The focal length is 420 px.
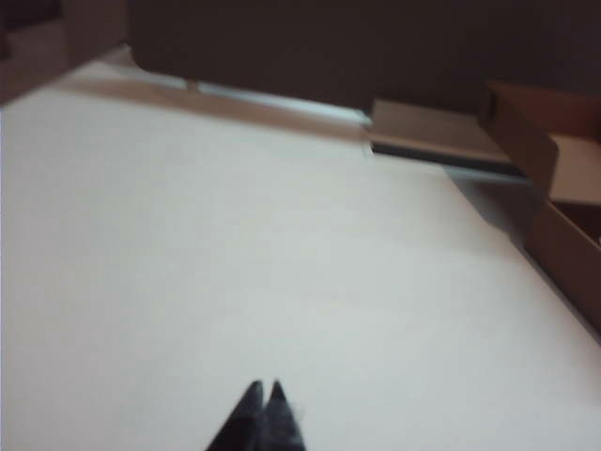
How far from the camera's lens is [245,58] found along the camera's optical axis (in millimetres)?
746

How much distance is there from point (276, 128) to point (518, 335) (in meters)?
0.478

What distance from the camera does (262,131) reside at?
68.3 cm

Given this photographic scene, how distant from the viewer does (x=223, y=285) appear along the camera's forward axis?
371mm

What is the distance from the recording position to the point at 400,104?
0.726 metres

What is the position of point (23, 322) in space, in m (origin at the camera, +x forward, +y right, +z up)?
(0.306, -0.204, -0.069)

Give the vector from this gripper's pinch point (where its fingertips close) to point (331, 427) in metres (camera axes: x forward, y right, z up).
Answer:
(0.180, 0.024, -0.091)

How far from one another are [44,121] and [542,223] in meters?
0.646

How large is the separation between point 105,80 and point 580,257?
775 millimetres

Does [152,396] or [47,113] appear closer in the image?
[152,396]

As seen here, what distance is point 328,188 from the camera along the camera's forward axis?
0.551 m

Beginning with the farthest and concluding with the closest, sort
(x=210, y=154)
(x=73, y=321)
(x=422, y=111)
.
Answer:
(x=422, y=111)
(x=210, y=154)
(x=73, y=321)

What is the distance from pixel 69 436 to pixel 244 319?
0.446ft

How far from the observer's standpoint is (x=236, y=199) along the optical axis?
0.493 metres

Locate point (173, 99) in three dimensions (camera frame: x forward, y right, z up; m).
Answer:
(0.740, -0.234, 0.220)

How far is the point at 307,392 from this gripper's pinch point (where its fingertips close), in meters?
0.213

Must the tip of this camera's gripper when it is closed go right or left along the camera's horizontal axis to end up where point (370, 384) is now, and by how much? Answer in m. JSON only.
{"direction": "right", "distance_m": 0.054}

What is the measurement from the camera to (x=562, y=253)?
1.441ft

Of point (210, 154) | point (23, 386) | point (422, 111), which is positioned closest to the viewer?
point (23, 386)

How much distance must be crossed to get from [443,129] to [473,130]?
50 mm

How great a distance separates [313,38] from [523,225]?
1.450ft

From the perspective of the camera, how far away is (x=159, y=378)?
0.937 feet

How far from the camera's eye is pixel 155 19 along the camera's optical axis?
0.728 meters

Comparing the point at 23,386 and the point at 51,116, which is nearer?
the point at 23,386

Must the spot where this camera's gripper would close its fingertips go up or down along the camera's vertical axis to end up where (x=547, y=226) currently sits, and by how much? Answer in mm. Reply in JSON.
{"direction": "up", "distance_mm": 38}

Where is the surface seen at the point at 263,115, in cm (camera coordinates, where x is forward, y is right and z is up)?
(74.3, -7.9, 19.4)
